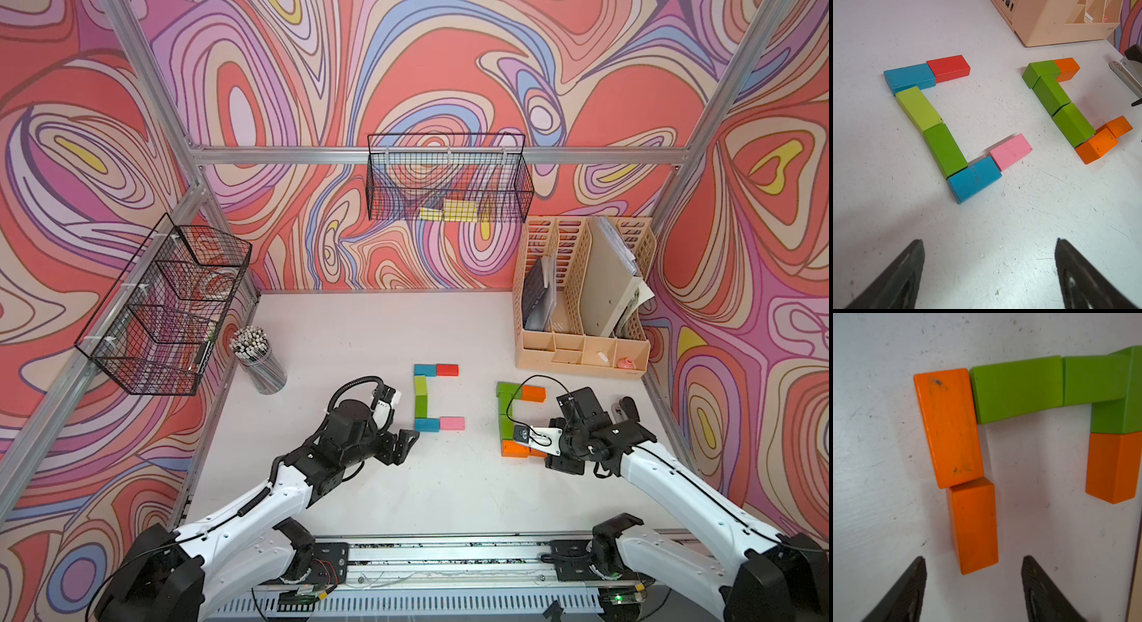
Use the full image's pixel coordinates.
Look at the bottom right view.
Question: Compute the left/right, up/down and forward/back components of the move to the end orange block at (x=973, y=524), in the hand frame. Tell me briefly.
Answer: Roughly 3mm to the left, 3mm up and 26mm forward.

